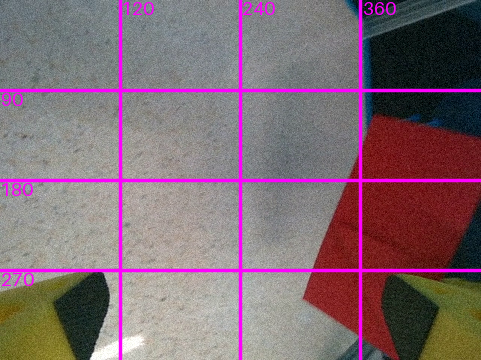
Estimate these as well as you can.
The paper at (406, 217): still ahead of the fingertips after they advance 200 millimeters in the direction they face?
no

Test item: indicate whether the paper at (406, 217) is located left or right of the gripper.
right

